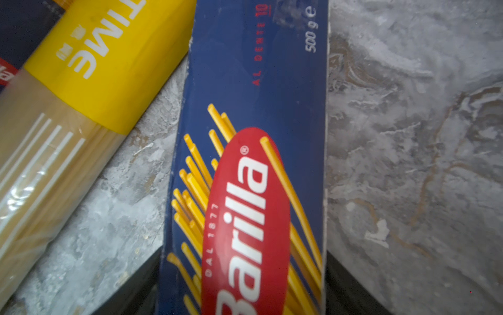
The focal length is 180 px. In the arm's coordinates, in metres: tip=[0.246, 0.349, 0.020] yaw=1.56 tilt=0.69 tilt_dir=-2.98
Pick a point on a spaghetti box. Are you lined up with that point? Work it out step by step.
Spaghetti box: pixel (253, 81)
Going straight down, the gripper lands at: (237, 254)
Error right in the image ≈ 0.011 m
Error up in the image ≈ 0.074 m
Image right, in the arm's axes = (cos(yaw), sin(yaw)) = (cos(1.56), sin(1.56)) = (0.011, 1.000)
Image up, in the arm's axes = (-sin(yaw), cos(yaw)) = (-1.000, 0.011)
Move = error right × image right + error up × image up = 0.011 × (0.011, 1.000) + 0.074 × (-1.000, 0.011) = (-0.074, 0.012) m
Goal = tip + move = (0.246, 0.349) + (-0.074, 0.012) = (0.172, 0.361) m
Length of the move = √((-0.074)² + 0.012²) = 0.075 m
Lined up (within 0.02 m)? 0.075 ≥ 0.02, so no
